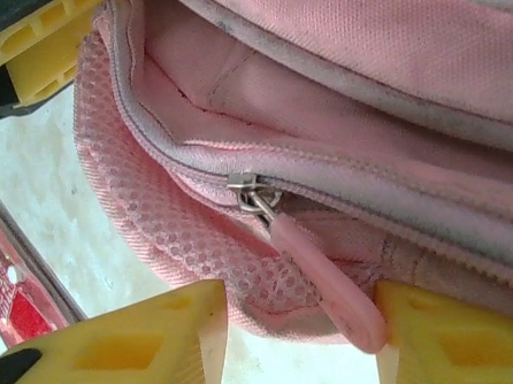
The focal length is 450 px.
* **tool tip to the metal slider seen at (x=250, y=191):** 2.6 cm
